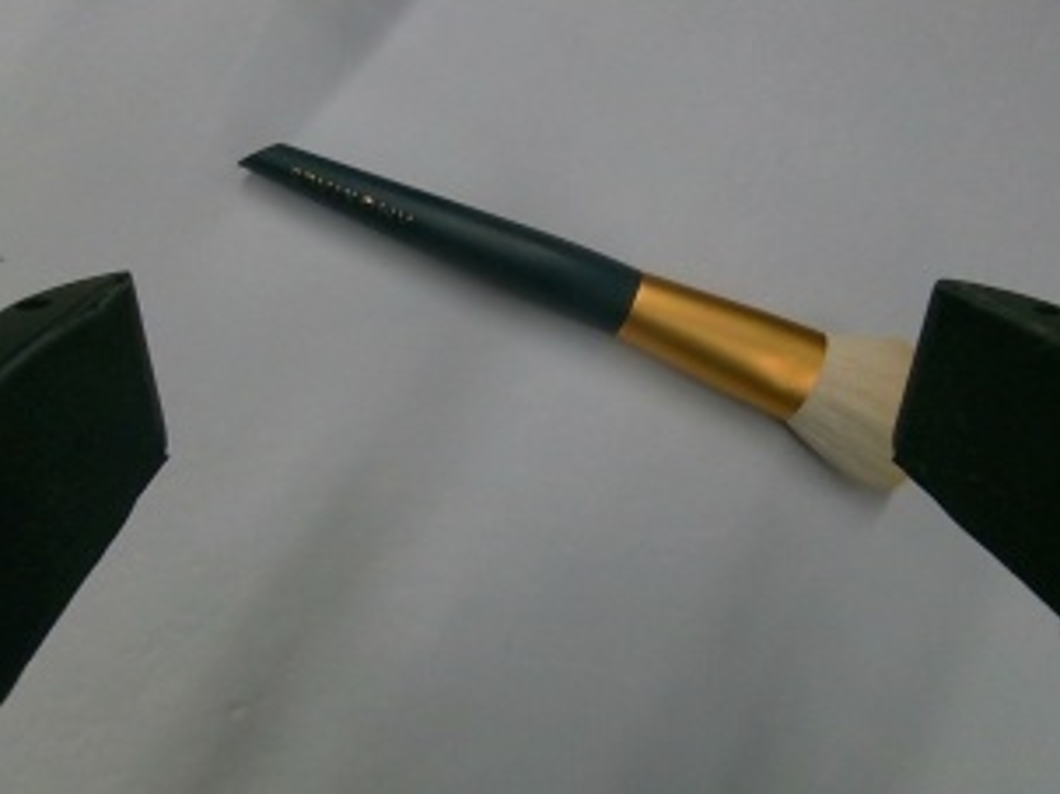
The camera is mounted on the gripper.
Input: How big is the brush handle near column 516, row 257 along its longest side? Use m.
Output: around 0.093 m
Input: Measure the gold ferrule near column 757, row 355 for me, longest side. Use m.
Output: It measures roughly 0.045 m.
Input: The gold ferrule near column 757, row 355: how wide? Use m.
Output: Around 0.020 m across.
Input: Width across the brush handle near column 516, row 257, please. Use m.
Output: Around 0.013 m across.
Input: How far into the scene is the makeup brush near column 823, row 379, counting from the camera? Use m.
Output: Roughly 0.174 m from the viewpoint.
